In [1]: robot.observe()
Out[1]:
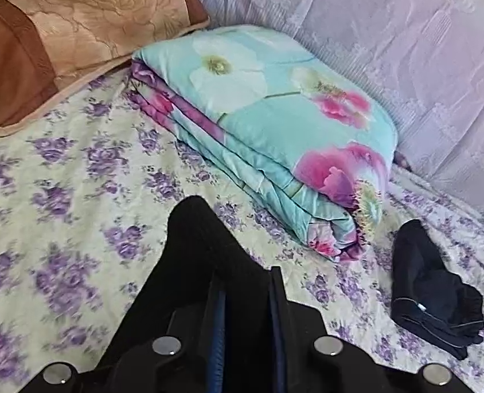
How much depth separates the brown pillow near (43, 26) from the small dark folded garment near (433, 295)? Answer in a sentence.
With the brown pillow near (43, 26) set to zero depth, the small dark folded garment near (433, 295) sits at 20.9 cm.
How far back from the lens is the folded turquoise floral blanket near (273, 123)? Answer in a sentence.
The camera is separated from the folded turquoise floral blanket near (273, 123) by 51.2 cm.
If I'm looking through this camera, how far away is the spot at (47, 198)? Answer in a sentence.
The range from the camera to the spot at (47, 198) is 33.6 cm.
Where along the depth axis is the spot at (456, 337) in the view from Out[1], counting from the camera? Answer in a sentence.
The estimated depth of the spot at (456, 337) in the view from Out[1] from the camera is 56.4 cm.
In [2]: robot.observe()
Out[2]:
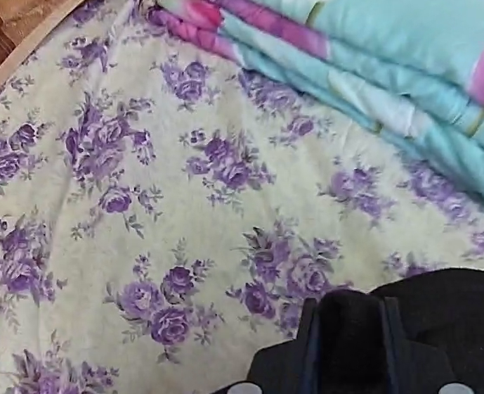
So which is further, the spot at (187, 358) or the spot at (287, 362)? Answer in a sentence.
Of the spot at (187, 358) and the spot at (287, 362), the camera is farther from the spot at (187, 358).
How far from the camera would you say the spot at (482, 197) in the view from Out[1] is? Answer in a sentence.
The estimated depth of the spot at (482, 197) in the view from Out[1] from the camera is 75.6 cm.
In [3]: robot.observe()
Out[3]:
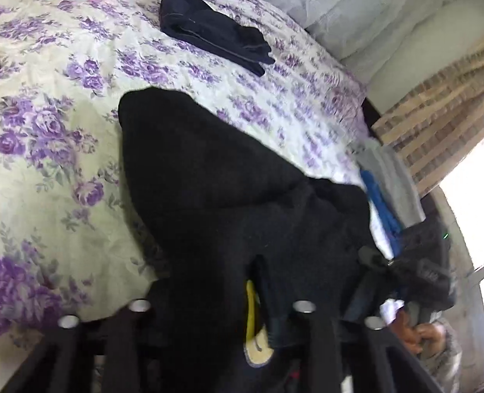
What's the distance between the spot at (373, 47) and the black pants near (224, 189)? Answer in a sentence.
The direct distance between the spot at (373, 47) and the black pants near (224, 189) works out to 115.5 cm.
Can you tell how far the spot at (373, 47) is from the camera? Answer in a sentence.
The camera sees the spot at (373, 47) at a depth of 81.5 cm.
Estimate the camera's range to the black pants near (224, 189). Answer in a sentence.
Along the camera's viewing axis, the black pants near (224, 189) is 13.1 cm out.
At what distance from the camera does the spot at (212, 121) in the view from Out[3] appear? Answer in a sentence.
The distance between the lens and the spot at (212, 121) in the view from Out[3] is 15.1 cm.
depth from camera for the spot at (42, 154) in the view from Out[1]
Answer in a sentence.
Looking through the camera, the spot at (42, 154) in the view from Out[1] is about 36.5 cm away.
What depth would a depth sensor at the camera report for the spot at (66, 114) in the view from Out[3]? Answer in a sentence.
The depth of the spot at (66, 114) in the view from Out[3] is 12.3 cm.
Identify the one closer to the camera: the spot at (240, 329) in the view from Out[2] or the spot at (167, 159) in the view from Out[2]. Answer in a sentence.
From the camera's viewpoint, the closer of the spot at (240, 329) in the view from Out[2] and the spot at (167, 159) in the view from Out[2] is the spot at (240, 329) in the view from Out[2].
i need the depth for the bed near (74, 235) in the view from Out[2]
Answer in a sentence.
The distance from the camera to the bed near (74, 235) in the view from Out[2] is 23.2 cm.
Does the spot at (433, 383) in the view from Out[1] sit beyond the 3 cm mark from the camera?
yes
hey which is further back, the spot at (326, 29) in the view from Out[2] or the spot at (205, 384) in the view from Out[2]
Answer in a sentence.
Of the spot at (326, 29) in the view from Out[2] and the spot at (205, 384) in the view from Out[2], the more distant from the viewpoint is the spot at (326, 29) in the view from Out[2].
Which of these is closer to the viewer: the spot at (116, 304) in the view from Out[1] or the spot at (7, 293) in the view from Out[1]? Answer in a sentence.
Comparing the spot at (116, 304) in the view from Out[1] with the spot at (7, 293) in the view from Out[1], the nearer to the camera is the spot at (7, 293) in the view from Out[1].
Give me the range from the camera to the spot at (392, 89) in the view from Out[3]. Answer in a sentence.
The distance from the camera to the spot at (392, 89) in the view from Out[3] is 90.2 cm.
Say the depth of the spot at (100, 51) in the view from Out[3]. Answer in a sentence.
Measured from the camera, the spot at (100, 51) in the view from Out[3] is 17.9 cm away.
